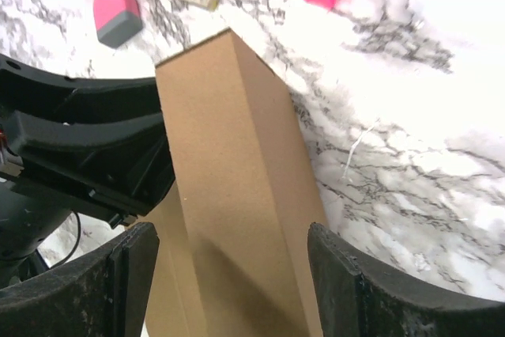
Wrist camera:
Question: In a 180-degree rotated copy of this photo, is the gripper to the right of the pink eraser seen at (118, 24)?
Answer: No

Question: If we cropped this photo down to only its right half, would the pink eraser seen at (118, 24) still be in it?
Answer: No

